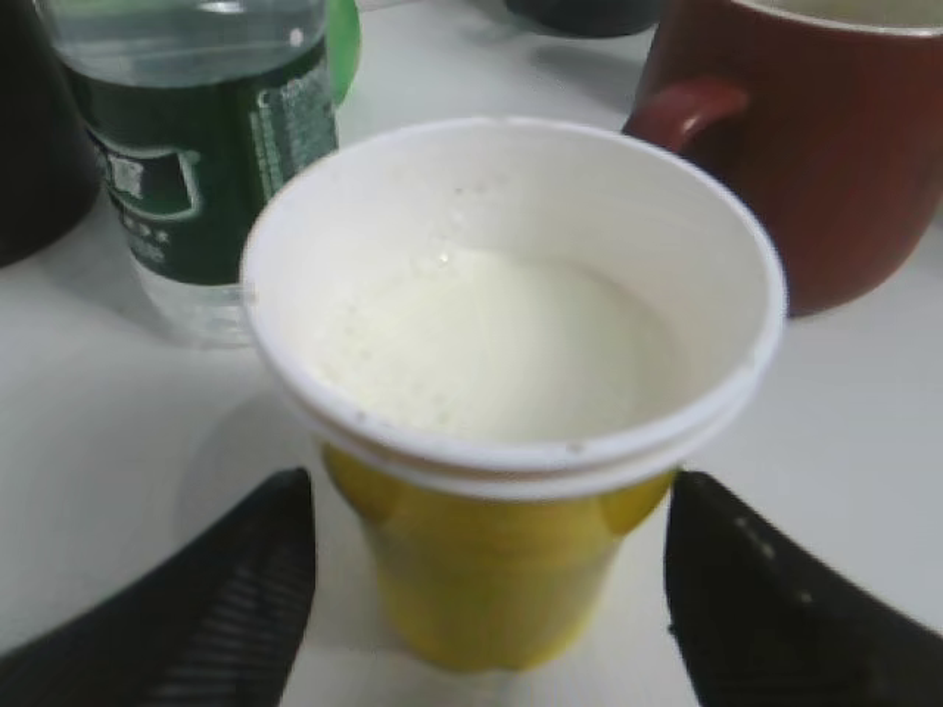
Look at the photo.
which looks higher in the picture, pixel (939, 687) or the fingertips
the fingertips
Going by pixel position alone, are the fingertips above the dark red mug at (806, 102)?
no
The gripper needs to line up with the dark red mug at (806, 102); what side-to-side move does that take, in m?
right 0.074 m
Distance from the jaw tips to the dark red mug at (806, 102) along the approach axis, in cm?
7.8 cm
